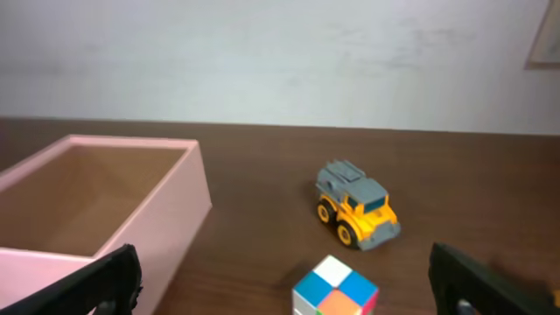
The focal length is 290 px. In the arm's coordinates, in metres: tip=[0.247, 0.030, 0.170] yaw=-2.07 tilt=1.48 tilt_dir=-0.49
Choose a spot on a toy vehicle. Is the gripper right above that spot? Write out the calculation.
Toy vehicle: pixel (354, 209)
Going straight down, the gripper lands: below the image
Error right in the image ≈ 0.078 m
Error up in the image ≈ 0.177 m
Image right, in the arm's axes = (cos(yaw), sin(yaw)) = (cos(-2.07), sin(-2.07)) = (-0.479, -0.878)
Image up, in the arm's axes = (-sin(yaw), cos(yaw)) = (0.878, -0.479)
Move = error right · image right + error up · image up = 0.078 · (-0.479, -0.878) + 0.177 · (0.878, -0.479) = (0.118, -0.153) m
Target = tip + move = (0.247, 0.030) + (0.118, -0.153) = (0.365, -0.123) m
Distance to move = √(0.118² + (-0.153)²) = 0.193 m
Lined up (within 0.02 m)? 0.193 ≥ 0.02, so no
